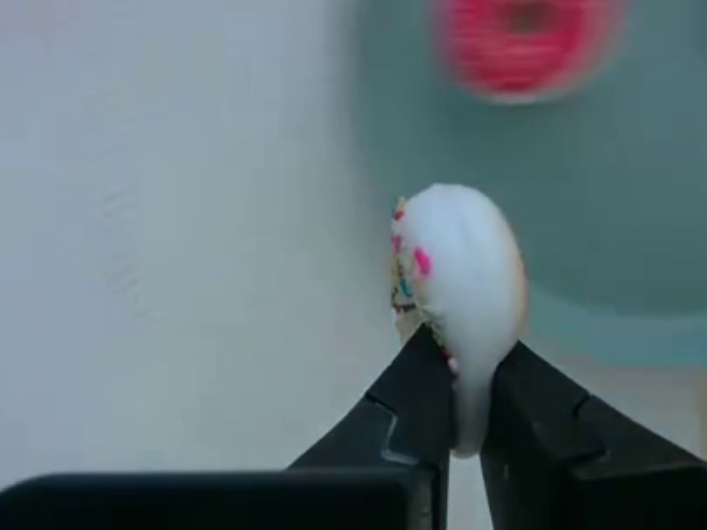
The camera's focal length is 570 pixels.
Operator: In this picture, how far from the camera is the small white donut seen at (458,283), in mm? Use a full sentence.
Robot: The small white donut seen at (458,283) has a depth from the camera of 92 mm.
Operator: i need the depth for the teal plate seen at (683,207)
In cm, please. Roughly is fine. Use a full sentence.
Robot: The teal plate seen at (683,207) is at a depth of 17 cm.
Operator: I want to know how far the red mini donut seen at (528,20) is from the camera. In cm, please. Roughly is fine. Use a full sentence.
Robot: Along the camera's viewing axis, the red mini donut seen at (528,20) is 16 cm out.
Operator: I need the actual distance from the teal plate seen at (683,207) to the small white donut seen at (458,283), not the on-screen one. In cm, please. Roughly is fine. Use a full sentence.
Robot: A string stretched from the teal plate seen at (683,207) to the small white donut seen at (458,283) would measure 11 cm.
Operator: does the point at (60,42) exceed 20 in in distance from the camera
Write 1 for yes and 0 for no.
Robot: 0
